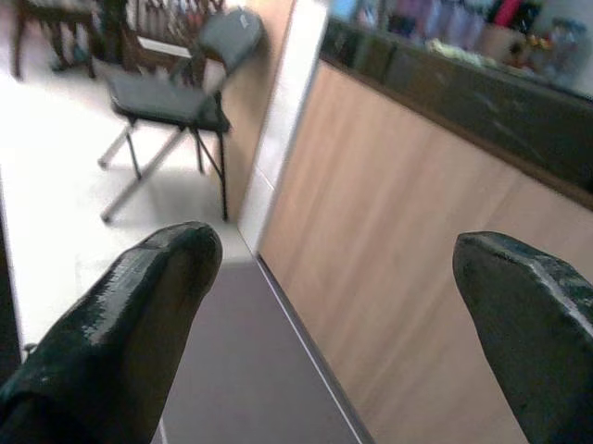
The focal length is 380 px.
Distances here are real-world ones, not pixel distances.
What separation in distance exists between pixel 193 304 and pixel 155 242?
2.0cm

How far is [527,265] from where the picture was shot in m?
0.07

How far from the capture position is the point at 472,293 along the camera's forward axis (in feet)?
0.31

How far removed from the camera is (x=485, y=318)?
0.09m

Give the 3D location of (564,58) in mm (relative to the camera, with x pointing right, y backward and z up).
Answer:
(665, -931, 395)

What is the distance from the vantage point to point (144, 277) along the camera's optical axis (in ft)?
0.23

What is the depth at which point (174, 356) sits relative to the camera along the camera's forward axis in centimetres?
7.9

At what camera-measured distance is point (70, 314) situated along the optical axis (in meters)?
0.06

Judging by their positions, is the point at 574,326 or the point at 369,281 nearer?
the point at 574,326

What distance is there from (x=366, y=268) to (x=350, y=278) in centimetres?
7.1

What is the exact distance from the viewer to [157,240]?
3.19 inches

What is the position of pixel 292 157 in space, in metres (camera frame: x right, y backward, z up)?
(-0.015, -1.261, 0.201)

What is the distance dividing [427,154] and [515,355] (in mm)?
841

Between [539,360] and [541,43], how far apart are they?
1164mm

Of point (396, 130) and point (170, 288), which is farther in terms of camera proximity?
point (396, 130)

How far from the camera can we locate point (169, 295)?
0.243ft

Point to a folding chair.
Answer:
(177, 103)
